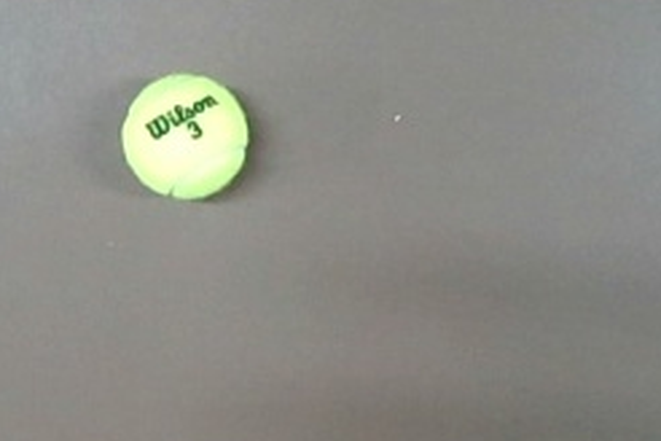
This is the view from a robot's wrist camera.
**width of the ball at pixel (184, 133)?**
approximately 0.068 m

